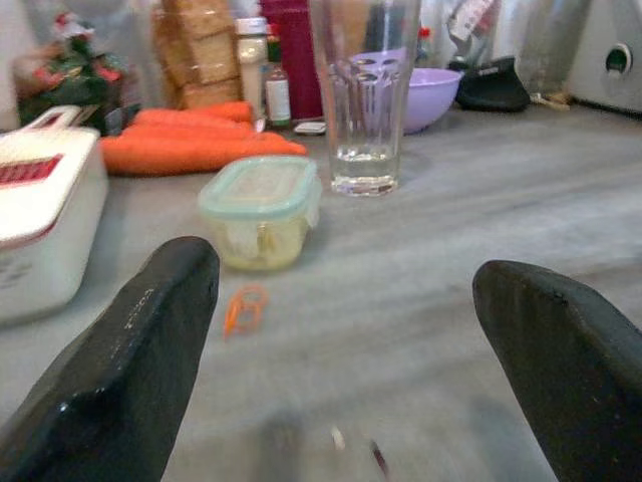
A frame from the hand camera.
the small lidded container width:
7.0 cm.
